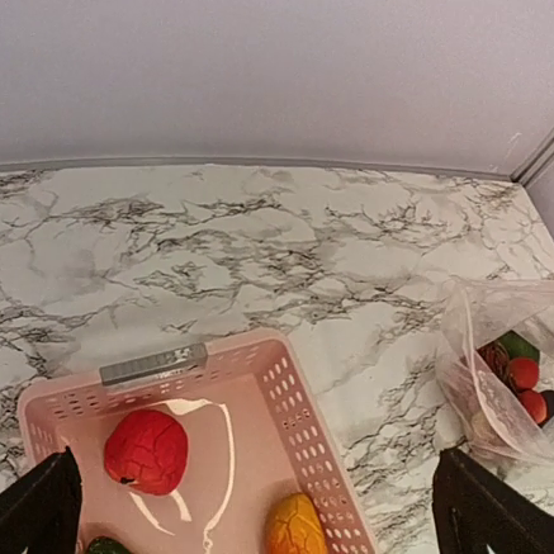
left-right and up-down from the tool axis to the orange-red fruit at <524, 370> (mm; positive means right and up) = (280, -173)
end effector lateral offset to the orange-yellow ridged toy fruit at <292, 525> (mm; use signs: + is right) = 31
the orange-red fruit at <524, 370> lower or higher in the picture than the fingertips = higher
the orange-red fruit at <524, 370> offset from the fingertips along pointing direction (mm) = 227
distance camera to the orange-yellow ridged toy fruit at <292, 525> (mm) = 290
